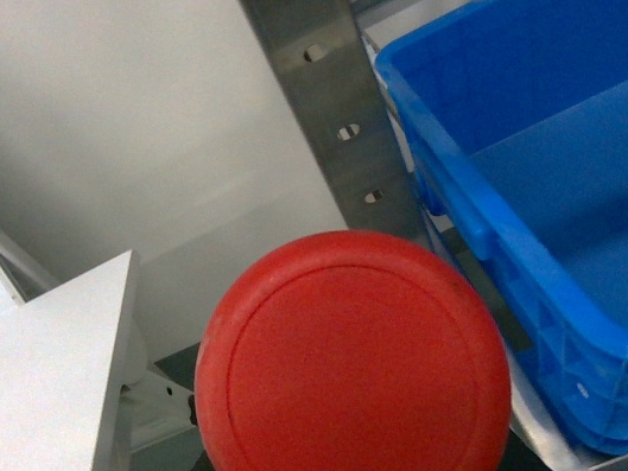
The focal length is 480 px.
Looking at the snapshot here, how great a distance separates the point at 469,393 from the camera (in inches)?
2.46

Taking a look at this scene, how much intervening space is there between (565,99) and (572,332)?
366 millimetres

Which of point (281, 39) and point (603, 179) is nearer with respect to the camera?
point (281, 39)

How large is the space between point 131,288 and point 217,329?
0.732m

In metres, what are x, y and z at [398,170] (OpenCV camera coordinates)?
(0.050, -0.039, 0.289)

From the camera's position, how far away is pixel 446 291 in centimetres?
6.3

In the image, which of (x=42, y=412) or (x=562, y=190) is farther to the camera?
(x=42, y=412)

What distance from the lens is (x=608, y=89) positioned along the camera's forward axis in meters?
0.521

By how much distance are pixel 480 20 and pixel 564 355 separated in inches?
11.85

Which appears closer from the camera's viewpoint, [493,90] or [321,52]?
[321,52]

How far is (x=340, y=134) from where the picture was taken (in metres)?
0.284

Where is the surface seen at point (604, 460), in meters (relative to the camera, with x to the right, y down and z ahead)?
(0.188, 0.147, 0.307)

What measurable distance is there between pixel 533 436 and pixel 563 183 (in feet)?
0.848

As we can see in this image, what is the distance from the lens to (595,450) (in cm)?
30.4

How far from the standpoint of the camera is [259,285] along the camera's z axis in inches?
2.46

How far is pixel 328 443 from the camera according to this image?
0.061 metres

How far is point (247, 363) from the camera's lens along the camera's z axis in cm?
6.1

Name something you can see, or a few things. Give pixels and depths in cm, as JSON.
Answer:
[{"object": "red button", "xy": [354, 376], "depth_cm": 6.2}]
